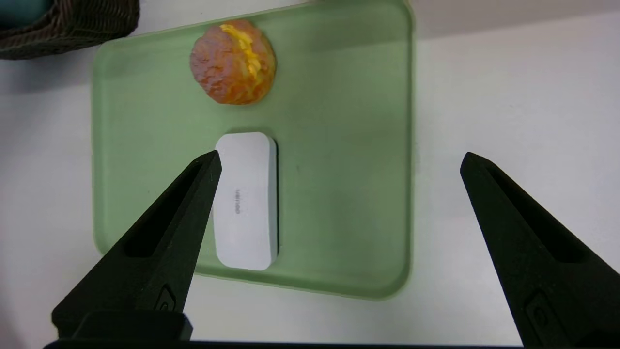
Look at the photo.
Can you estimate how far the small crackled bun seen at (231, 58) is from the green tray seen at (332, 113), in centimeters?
10 centimeters

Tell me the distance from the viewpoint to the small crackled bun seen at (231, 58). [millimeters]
268 millimeters

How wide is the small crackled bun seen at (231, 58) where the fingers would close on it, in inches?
3 inches

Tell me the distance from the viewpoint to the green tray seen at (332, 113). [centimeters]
29 centimeters

